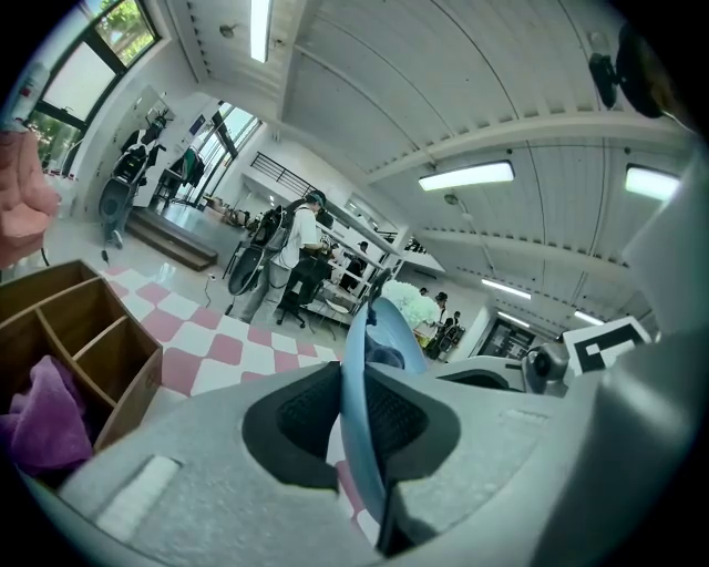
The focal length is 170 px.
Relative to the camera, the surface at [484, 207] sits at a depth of 2.01m.
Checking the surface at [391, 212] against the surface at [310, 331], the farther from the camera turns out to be the surface at [391, 212].
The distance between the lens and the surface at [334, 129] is 2.08m.
